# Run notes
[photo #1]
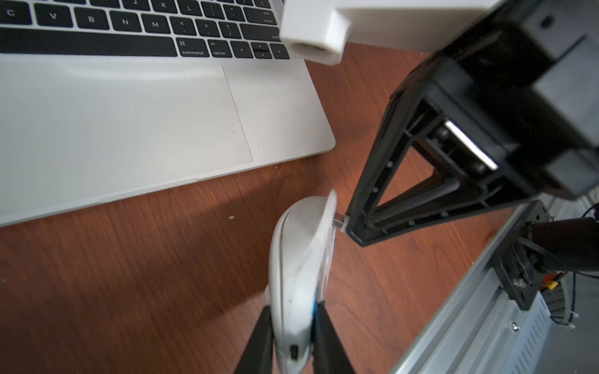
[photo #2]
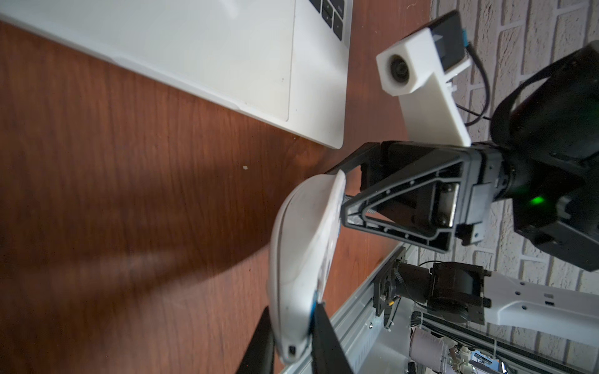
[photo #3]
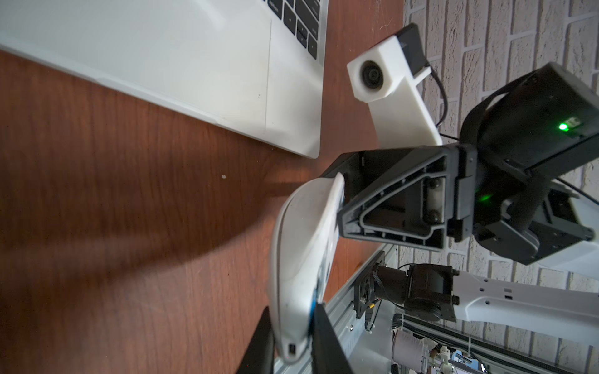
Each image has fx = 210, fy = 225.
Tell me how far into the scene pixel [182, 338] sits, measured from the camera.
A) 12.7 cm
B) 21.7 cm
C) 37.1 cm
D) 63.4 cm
A
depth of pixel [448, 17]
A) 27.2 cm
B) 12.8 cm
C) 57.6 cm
C
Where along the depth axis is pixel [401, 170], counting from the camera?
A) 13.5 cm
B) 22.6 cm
A
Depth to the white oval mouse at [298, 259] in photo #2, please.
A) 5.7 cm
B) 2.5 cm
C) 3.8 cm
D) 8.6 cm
D
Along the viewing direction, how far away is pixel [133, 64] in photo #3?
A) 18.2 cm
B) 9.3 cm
B
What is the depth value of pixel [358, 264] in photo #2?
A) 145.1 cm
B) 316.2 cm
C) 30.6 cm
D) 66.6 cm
C
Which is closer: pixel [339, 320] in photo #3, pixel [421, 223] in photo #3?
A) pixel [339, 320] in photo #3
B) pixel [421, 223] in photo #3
B
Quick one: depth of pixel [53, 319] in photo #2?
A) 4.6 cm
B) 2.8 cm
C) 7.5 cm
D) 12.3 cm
C
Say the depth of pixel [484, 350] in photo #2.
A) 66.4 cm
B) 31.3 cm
A
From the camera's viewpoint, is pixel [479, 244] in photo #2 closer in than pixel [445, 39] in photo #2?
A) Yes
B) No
B
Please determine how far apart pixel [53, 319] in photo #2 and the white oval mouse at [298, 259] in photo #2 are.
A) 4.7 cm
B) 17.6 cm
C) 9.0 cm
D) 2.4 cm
C
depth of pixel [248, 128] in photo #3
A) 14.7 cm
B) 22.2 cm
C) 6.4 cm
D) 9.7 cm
A
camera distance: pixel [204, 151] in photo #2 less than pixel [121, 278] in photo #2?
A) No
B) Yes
A
